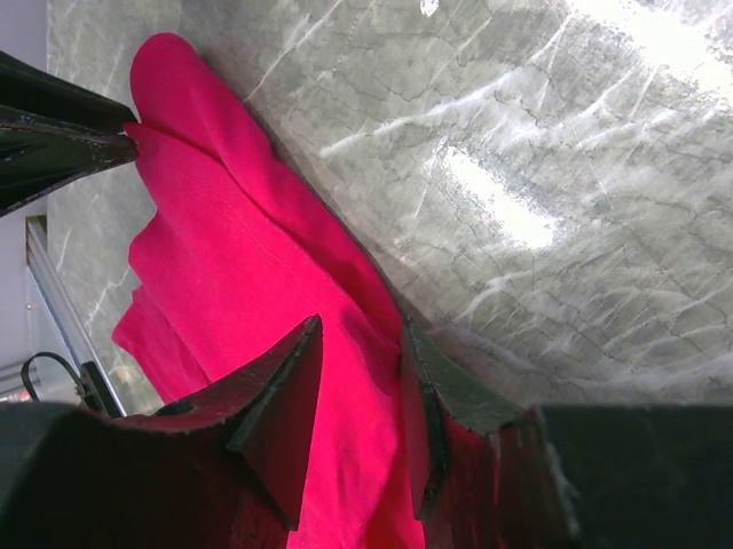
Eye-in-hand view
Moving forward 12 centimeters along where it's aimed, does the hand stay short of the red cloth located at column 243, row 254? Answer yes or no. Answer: no
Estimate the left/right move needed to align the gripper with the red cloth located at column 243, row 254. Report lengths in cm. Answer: left by 5.2 centimeters
